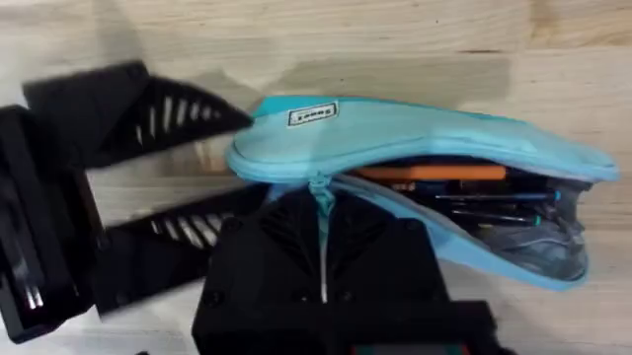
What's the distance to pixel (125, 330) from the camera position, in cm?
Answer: 31.6 cm
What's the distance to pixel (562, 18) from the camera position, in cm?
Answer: 25.6 cm
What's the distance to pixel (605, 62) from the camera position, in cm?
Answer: 25.9 cm
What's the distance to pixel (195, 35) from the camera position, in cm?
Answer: 27.5 cm
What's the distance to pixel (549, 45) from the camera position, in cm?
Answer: 26.0 cm
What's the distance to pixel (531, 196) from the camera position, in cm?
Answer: 23.1 cm
